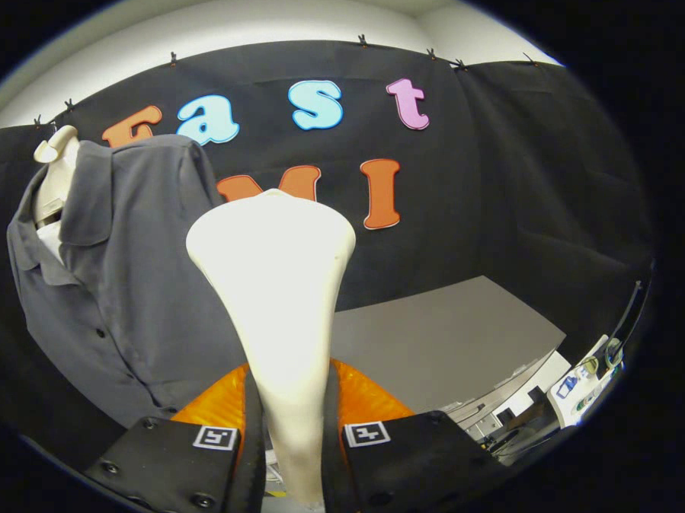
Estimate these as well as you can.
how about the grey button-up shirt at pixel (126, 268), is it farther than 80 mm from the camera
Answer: Yep.
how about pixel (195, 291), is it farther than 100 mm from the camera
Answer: Yep.
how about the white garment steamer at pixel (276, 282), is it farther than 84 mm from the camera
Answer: Yep.
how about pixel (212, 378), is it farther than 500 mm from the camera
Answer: Nope.
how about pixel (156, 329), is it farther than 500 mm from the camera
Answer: Nope.
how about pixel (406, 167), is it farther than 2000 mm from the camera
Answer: Nope.
